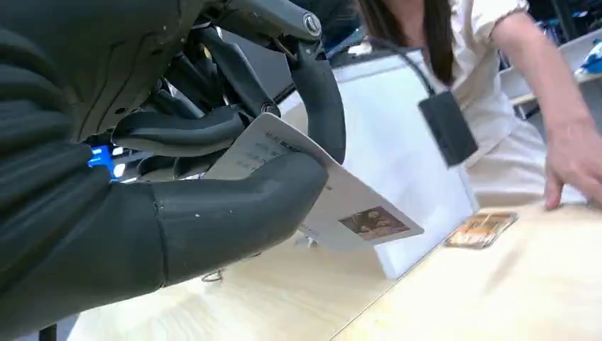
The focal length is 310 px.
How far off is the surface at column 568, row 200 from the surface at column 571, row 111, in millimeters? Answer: About 109 mm, straight-line.
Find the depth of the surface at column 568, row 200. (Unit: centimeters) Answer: Roughly 37.2 cm from the viewpoint.
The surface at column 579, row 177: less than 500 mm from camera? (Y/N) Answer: Y
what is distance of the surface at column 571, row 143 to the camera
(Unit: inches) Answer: It's about 13.8 in away.
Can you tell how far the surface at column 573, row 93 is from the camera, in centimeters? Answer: Close to 37.1 cm.
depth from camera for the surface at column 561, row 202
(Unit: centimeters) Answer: 37.4 cm or so.
